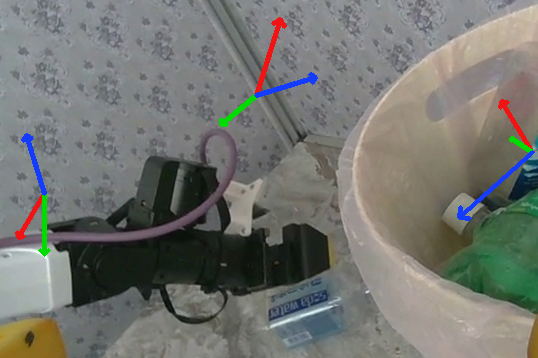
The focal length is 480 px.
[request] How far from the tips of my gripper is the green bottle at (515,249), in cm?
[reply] 21.0
